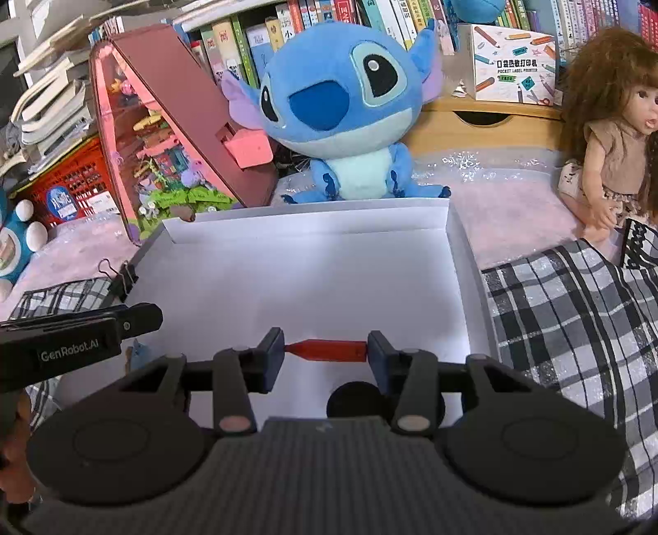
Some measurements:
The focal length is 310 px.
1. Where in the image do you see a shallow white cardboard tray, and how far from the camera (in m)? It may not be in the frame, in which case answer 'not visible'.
288,231, 0.281 meters
